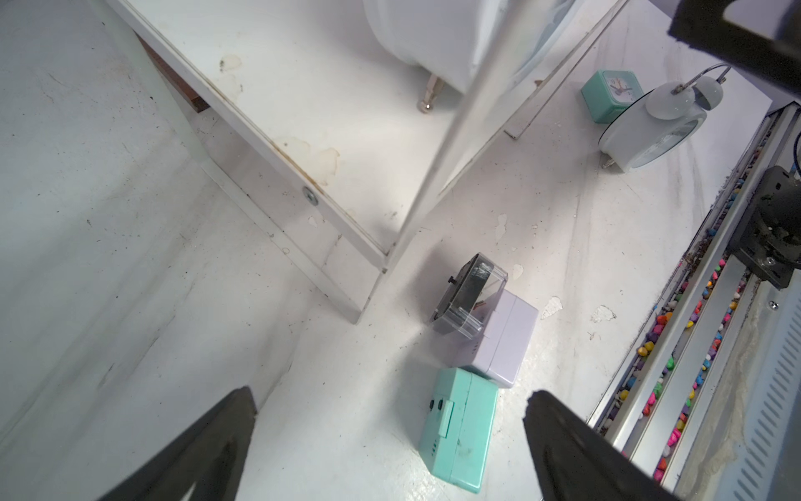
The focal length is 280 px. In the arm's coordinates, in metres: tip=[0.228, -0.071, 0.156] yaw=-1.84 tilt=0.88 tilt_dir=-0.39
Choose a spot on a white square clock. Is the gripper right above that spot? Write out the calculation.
White square clock: at (503, 342)
Going straight down, the gripper lands at: (368, 388)
Gap right in the image ≈ 0.091 m
Gap up in the image ≈ 0.028 m
Image right, in the arm's axes = (cos(yaw), sin(yaw)) = (cos(-1.84), sin(-1.84)) = (-0.266, -0.964)
Image up, in the arm's axes = (-sin(yaw), cos(yaw)) = (0.964, -0.266)
Move = gap right × image right + gap up × image up = 0.091 × (-0.266, -0.964) + 0.028 × (0.964, -0.266) = (0.003, -0.095) m
Goal = tip + move = (0.228, -0.071) + (0.003, -0.095) = (0.231, -0.166) m
Length of the move = √(0.003² + (-0.095)²) = 0.095 m
Lined up (within 0.02 m)? 0.095 ≥ 0.02, so no
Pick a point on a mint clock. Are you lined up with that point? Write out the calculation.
Mint clock: at (461, 429)
Going straight down, the gripper lands at: (368, 388)
Gap right in the image ≈ 0.055 m
Gap up in the image ≈ -0.020 m
Image right, in the arm's axes = (cos(yaw), sin(yaw)) = (cos(-1.84), sin(-1.84)) = (-0.266, -0.964)
Image up, in the arm's axes = (-sin(yaw), cos(yaw)) = (0.964, -0.266)
Move = gap right × image right + gap up × image up = 0.055 × (-0.266, -0.964) + (-0.020) × (0.964, -0.266) = (-0.034, -0.048) m
Goal = tip + move = (0.228, -0.071) + (-0.034, -0.048) = (0.194, -0.119) m
Length of the move = √((-0.034)² + (-0.048)²) = 0.059 m
Lined up (within 0.02 m)? 0.059 ≥ 0.02, so no
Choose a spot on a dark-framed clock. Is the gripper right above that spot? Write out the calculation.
Dark-framed clock: at (470, 294)
Going straight down, the gripper lands at: (368, 388)
Gap right in the image ≈ 0.070 m
Gap up in the image ≈ 0.061 m
Image right, in the arm's axes = (cos(yaw), sin(yaw)) = (cos(-1.84), sin(-1.84)) = (-0.266, -0.964)
Image up, in the arm's axes = (-sin(yaw), cos(yaw)) = (0.964, -0.266)
Move = gap right × image right + gap up × image up = 0.070 × (-0.266, -0.964) + 0.061 × (0.964, -0.266) = (0.040, -0.084) m
Goal = tip + move = (0.228, -0.071) + (0.040, -0.084) = (0.268, -0.155) m
Length of the move = √(0.040² + (-0.084)²) = 0.093 m
Lined up (within 0.02 m)? 0.093 ≥ 0.02, so no
